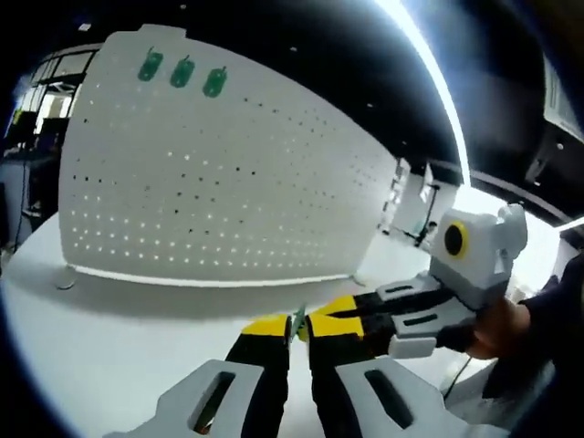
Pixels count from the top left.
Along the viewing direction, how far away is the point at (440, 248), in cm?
12.4 cm.
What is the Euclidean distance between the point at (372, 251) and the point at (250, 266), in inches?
29.7 in.
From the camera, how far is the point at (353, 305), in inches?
5.3 in.
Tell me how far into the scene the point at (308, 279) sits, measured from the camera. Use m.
0.447 m.
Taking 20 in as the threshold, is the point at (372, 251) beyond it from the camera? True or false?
True.
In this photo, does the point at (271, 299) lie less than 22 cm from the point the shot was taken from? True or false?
False.
